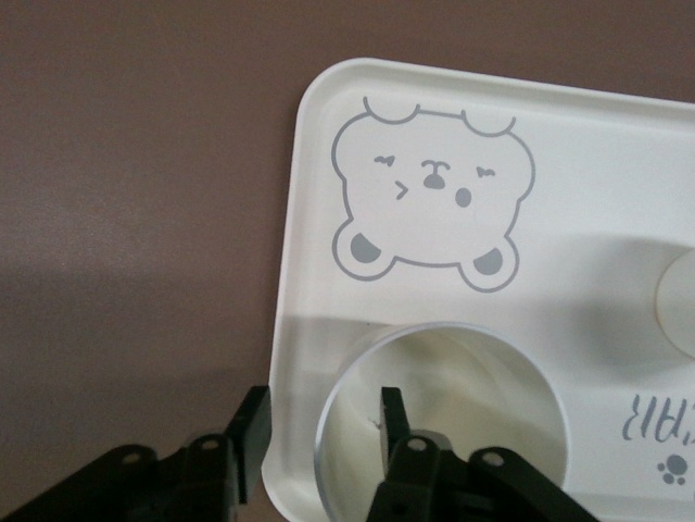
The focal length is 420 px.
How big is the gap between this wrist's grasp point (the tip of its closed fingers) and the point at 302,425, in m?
0.04

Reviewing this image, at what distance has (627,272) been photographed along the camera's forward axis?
0.22m

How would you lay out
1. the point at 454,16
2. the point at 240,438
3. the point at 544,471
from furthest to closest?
the point at 454,16, the point at 544,471, the point at 240,438

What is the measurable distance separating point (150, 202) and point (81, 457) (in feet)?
0.41

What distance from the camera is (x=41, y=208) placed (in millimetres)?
199

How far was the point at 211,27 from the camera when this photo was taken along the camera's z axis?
0.21m

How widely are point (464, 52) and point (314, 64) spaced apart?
0.257 ft

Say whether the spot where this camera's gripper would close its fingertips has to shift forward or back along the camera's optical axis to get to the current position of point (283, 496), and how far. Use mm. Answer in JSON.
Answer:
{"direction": "forward", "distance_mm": 26}

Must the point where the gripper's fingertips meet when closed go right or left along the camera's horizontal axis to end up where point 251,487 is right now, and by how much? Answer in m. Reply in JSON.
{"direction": "left", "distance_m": 0.023}

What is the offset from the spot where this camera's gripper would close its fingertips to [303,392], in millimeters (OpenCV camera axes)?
(-12, -2, 36)

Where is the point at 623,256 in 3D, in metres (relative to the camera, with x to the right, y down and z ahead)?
(0.142, -0.005, 0.217)

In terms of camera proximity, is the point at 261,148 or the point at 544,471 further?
the point at 261,148

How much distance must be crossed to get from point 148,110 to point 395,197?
128 millimetres

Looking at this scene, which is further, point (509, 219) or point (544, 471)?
point (509, 219)

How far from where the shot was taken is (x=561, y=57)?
0.22 meters

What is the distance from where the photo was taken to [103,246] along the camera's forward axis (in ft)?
0.66

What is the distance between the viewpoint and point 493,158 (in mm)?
213

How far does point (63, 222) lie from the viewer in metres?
0.20

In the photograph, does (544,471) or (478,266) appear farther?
(478,266)

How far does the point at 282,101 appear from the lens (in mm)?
210

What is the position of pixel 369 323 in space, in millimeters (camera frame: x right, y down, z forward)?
(9, 28, 205)

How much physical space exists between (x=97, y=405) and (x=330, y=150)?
164 mm

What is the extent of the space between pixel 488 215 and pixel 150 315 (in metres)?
0.17

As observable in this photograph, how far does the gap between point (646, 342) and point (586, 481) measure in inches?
3.04

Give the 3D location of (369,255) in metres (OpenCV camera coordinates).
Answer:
(0.009, -0.005, 0.206)

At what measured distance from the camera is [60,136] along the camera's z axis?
0.20 m

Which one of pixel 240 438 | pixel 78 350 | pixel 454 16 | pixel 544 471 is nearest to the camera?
pixel 240 438
